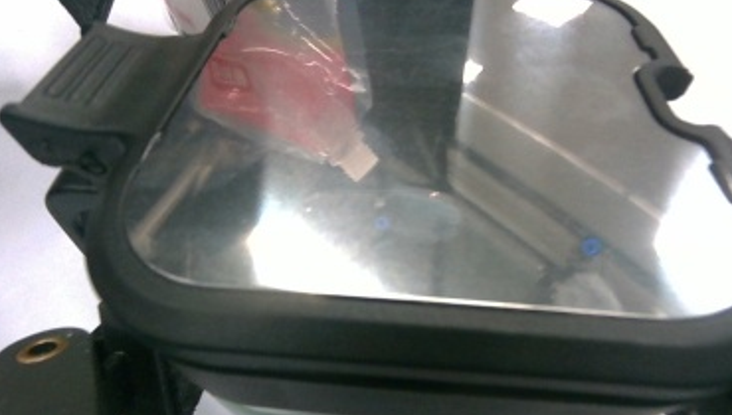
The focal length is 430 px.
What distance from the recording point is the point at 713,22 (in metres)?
0.234

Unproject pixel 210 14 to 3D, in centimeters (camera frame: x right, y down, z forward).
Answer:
(-5.5, -6.8, 15.3)

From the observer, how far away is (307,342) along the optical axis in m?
0.061

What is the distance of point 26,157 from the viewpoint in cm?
18.5

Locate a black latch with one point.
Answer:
(84, 76)

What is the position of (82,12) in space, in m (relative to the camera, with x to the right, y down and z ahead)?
(-0.066, -0.045, 0.102)

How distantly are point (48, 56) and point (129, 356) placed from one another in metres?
0.231

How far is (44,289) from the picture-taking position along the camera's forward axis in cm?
14.4

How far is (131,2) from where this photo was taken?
0.266 metres

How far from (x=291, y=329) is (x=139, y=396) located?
35 mm

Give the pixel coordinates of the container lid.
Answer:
(430,180)

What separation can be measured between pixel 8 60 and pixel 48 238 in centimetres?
13.7

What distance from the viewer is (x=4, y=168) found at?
181 millimetres

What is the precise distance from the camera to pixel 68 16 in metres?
0.257

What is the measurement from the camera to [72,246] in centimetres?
15.4
